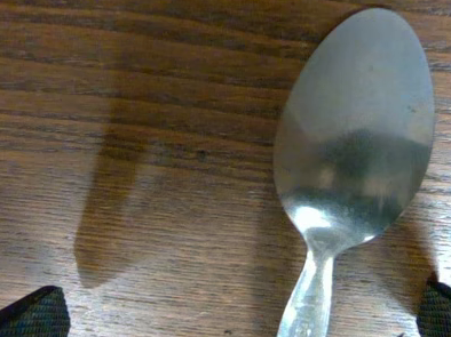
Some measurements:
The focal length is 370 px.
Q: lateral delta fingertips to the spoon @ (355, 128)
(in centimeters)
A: right by 2.2
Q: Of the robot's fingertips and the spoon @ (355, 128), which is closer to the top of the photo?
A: the spoon @ (355, 128)
